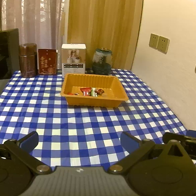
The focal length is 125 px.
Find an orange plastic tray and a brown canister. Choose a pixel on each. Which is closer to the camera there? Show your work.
Orange plastic tray: pixel (118, 103), depth ≈ 50.9 cm
Brown canister: pixel (28, 60), depth ≈ 65.0 cm
Compare the depths: 50.9 < 65.0
Closer to the camera: orange plastic tray
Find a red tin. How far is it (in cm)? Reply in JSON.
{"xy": [47, 61], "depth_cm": 69.4}
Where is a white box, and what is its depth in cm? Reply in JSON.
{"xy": [73, 59], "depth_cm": 67.0}
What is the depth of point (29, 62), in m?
0.66
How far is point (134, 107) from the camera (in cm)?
53.9
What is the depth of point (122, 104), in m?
0.56
